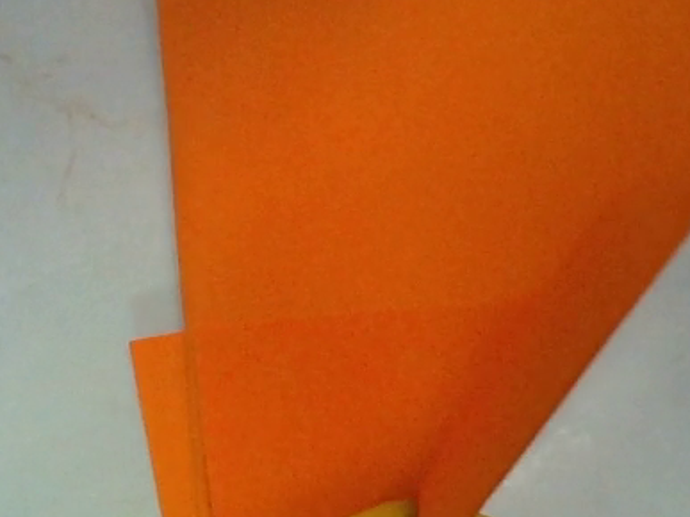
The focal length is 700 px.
Tell me the distance from the camera to pixel x=262, y=355.
Answer:
It's about 9.3 cm away.
Judging from the image, how far is pixel x=8, y=95 from pixel x=384, y=59?
Answer:
Around 4.9 cm.
Does pixel x=9, y=312 sit beyond the 20 cm mark from the camera? Reply YES or NO.
Answer:
NO.
